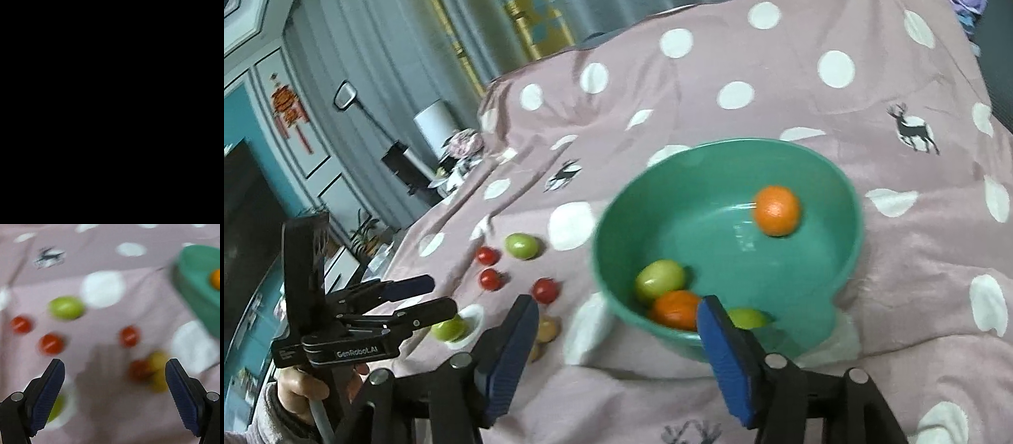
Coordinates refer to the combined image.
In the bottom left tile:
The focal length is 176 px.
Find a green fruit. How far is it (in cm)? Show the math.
Pixel: (67, 307)
Edges: (66, 295), (66, 320)
Size in the image = 320 - 295 = 25 px
True size: about 3.5 cm
Depth = focal length * true size / size in the image = 176 * 3.5 / 25 = 24.6 cm
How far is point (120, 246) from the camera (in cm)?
41.9
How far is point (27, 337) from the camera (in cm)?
23.3
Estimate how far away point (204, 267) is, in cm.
33.0
